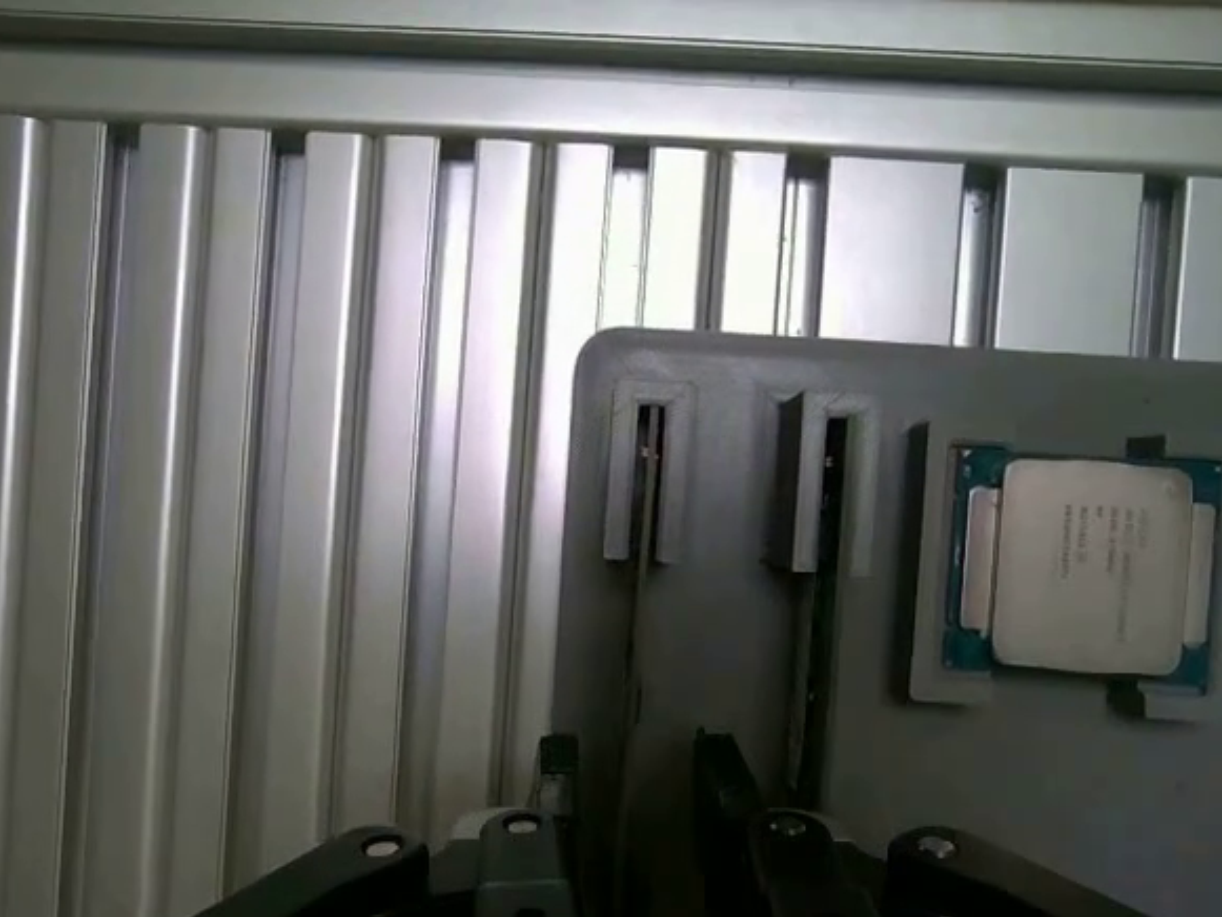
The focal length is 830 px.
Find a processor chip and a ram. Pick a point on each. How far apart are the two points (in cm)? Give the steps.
Processor chip: pixel (1077, 564), depth ≈ 16.3 cm
Ram: pixel (634, 610), depth ≈ 18.0 cm
Difference across the image ≈ 8.8 cm
Depth difference = 18.0 - 16.3 = 1.7 cm
Distance = √(difference across the image² + depth difference²) = √(8.8² + 1.7²) = 9.0 cm
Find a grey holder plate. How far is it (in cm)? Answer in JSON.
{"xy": [741, 402], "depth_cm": 18.0}
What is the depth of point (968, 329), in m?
0.187
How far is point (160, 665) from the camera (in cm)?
19.6
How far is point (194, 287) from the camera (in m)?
0.197
